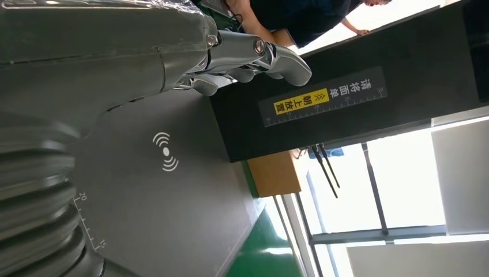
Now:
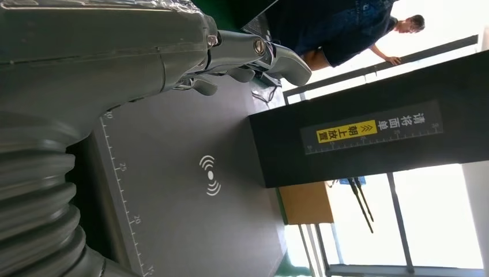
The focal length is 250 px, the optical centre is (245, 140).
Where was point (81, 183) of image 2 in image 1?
hidden
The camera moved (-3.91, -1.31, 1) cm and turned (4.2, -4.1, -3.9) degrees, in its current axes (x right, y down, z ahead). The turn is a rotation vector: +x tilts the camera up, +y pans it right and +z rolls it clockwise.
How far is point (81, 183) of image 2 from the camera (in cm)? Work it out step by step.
Match in image 1: hidden, so can't triangulate
Depth ≈ 20.1 cm
